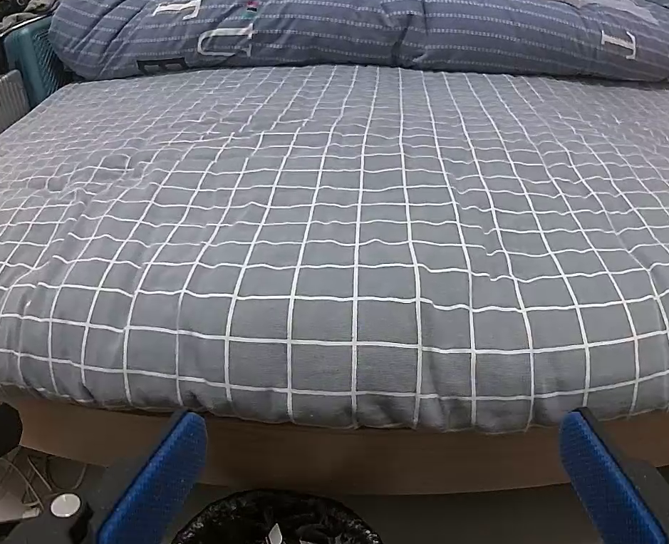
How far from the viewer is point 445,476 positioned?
0.429m

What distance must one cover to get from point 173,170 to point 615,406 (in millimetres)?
564

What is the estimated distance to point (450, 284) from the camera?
0.350 metres

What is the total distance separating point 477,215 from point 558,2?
2.749ft

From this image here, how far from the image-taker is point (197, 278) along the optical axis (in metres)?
0.372

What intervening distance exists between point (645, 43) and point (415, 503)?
124.1 cm

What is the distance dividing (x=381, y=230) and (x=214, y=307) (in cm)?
17.0

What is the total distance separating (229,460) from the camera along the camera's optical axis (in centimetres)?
43.9

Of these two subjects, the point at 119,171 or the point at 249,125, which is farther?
the point at 249,125

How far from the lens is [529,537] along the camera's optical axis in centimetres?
60.6

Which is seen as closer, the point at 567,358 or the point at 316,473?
the point at 567,358

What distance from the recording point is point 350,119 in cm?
66.4

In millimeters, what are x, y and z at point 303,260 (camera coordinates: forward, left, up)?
(379, 26, 10)

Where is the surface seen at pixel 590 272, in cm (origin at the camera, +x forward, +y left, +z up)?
(35.8, -23.6, 0.1)

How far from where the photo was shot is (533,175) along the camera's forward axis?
50.8 cm

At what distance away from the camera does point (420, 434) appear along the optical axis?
37.0 cm

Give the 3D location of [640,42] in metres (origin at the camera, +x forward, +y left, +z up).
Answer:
(0.833, -0.777, 0.626)

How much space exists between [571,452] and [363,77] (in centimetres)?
91.7

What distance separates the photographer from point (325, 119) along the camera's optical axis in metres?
0.670

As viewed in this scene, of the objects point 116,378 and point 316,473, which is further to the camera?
point 316,473

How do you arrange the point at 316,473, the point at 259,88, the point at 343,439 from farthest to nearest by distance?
the point at 259,88, the point at 316,473, the point at 343,439

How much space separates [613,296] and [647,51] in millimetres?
991

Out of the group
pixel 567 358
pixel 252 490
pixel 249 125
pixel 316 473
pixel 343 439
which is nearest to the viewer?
pixel 567 358
